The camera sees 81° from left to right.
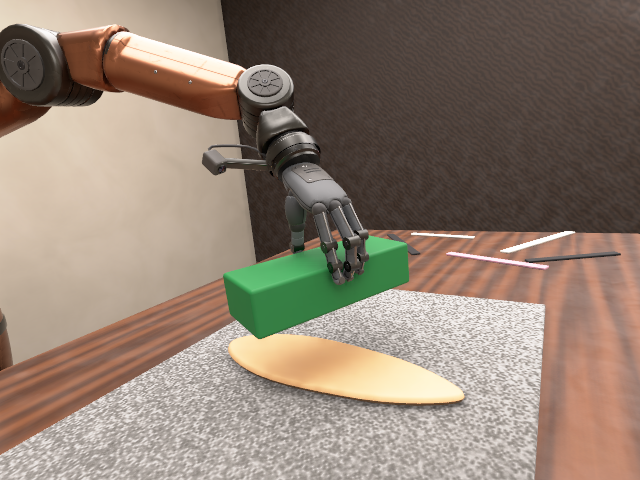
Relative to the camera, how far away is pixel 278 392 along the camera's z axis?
0.397m

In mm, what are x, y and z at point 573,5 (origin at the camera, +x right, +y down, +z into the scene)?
(1118, -1034, 1655)

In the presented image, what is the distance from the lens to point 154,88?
460mm

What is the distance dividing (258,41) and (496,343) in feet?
8.609

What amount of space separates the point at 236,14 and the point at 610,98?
89.32 inches

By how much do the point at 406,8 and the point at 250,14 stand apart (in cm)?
109.5

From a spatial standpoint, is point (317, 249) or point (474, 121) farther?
point (474, 121)

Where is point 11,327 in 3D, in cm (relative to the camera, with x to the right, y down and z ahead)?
(-136.0, 38.6, 165.5)

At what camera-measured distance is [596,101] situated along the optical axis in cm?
168.8

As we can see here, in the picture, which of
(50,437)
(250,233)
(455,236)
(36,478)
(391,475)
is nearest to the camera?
(391,475)

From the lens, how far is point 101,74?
0.465 meters

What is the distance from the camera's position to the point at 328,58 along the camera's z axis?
2.304 metres

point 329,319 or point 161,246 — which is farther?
point 161,246

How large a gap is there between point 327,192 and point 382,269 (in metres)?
0.110

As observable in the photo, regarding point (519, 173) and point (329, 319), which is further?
point (519, 173)

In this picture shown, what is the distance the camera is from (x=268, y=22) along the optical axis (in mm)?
2463

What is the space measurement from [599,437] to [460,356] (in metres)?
0.145

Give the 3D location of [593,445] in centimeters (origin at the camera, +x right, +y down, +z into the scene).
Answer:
(21.7, 16.3, 29.7)

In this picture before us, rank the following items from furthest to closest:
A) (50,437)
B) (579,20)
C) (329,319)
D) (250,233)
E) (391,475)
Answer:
(250,233) > (579,20) > (329,319) > (50,437) > (391,475)

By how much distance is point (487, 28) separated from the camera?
6.039 feet

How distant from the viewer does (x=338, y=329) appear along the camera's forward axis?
1.738ft

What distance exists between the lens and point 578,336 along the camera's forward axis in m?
0.460

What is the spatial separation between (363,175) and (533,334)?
1.965 meters
